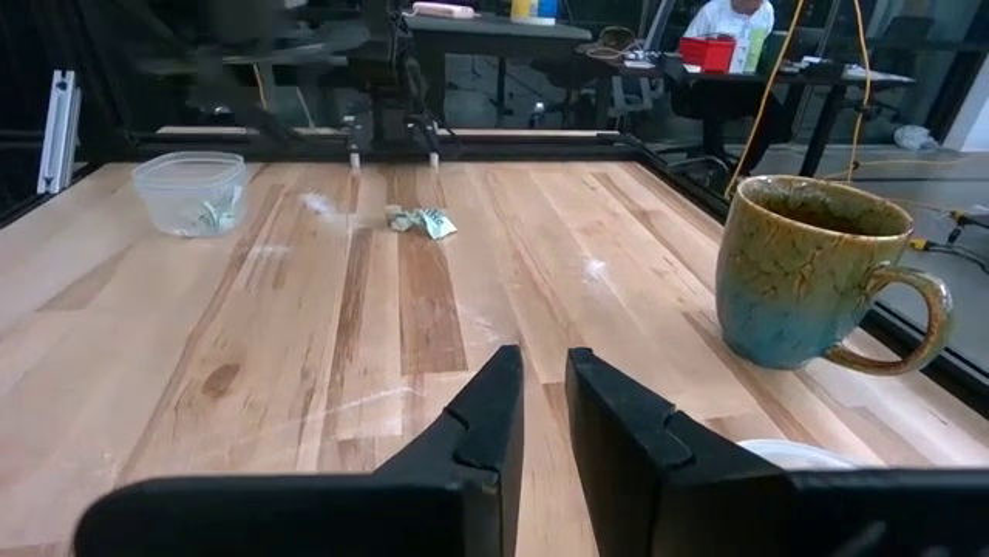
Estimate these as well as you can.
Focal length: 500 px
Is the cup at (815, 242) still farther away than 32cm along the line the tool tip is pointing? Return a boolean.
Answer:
False
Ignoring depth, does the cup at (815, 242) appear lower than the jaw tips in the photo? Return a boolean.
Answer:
False
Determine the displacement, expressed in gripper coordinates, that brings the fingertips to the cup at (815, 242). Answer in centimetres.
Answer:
16.6 to the right, 2.2 down and 17.5 forward
